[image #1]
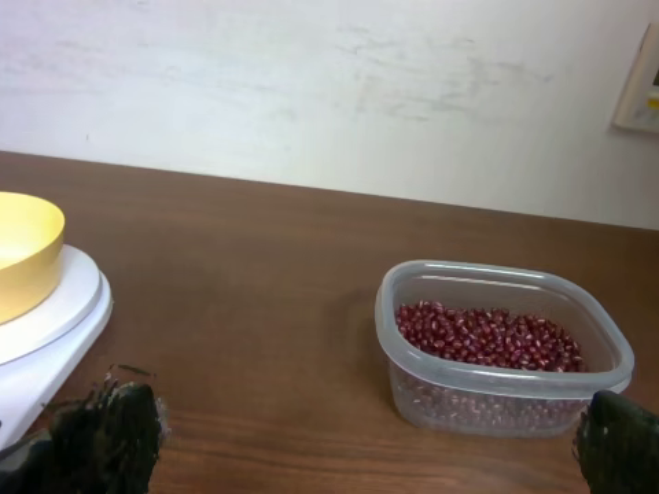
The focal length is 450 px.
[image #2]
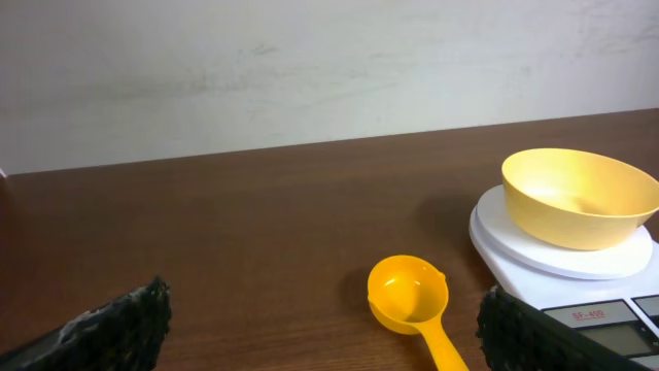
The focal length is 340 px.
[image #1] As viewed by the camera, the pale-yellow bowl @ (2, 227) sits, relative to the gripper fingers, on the left.
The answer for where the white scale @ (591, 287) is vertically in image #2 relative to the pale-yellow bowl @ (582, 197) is down.
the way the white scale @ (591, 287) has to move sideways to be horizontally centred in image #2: left.
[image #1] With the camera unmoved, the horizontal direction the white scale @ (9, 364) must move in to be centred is right.
